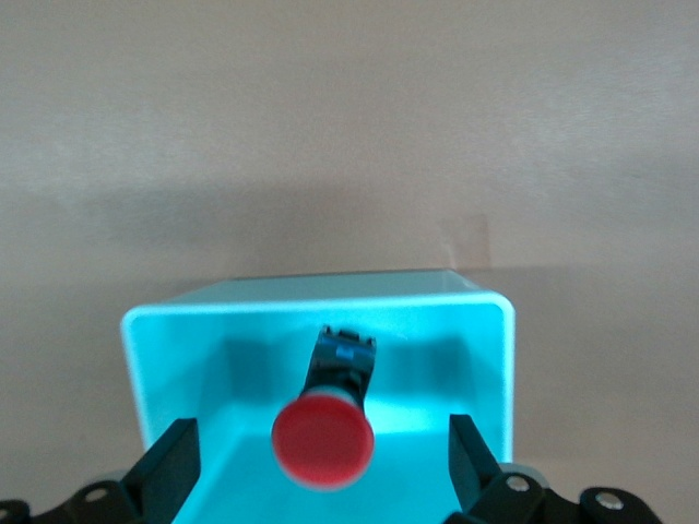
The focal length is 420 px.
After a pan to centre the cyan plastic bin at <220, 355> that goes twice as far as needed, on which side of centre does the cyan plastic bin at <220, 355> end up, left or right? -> right
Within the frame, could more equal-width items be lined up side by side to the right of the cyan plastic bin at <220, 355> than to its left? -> yes
